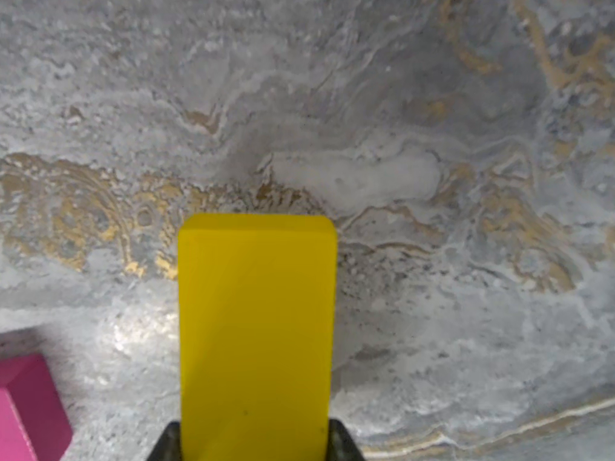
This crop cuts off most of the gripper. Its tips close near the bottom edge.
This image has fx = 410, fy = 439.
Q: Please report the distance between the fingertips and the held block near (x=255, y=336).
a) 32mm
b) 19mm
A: a
